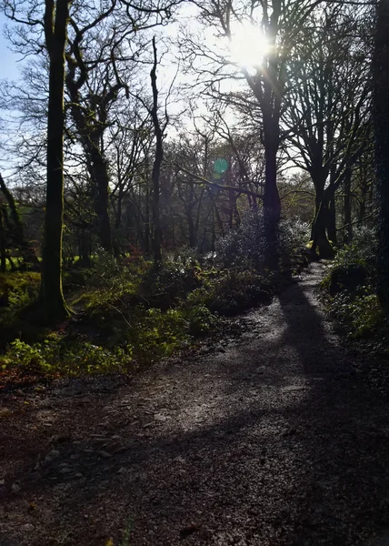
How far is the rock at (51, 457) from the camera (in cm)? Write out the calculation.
Opposite edges: (44, 462), (59, 450)
Real span ~ 17.2 cm
Apparent span = sqrt((59 - 44)**2 + (462 - 450)**2) = 19 px
Focal length ~ 450 px
Distance from the camera = focal length * real span / apparent span = 450 * 17.2 / 19 = 407.4 cm
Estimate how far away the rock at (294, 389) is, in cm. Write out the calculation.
Opposite edges: (281, 389), (304, 388)
Real span ~ 28.0 cm
Apparent span = sqrt((304 - 281)**2 + (389 - 388)**2) = 23 px
Distance from the camera = focal length * real span / apparent span = 450 * 28.0 / 23 = 547.8 cm
